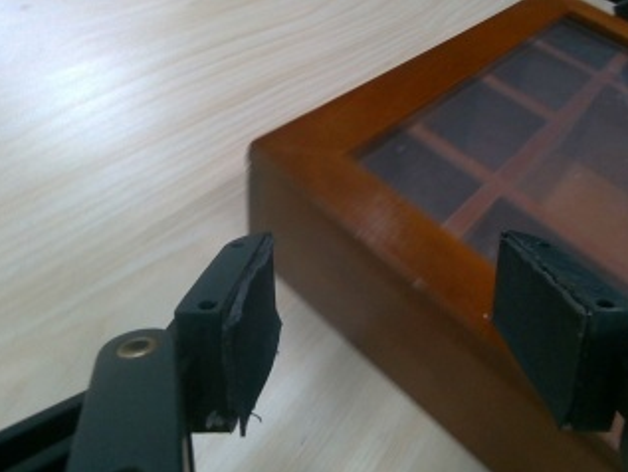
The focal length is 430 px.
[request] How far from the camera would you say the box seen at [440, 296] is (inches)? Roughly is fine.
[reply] 5
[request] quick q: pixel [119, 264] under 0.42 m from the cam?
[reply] yep
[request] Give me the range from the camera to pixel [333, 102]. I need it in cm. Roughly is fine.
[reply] 18
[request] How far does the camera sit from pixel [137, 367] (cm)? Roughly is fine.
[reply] 6
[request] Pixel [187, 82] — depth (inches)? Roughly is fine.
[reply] 10
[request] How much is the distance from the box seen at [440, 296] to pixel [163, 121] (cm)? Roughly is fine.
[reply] 18
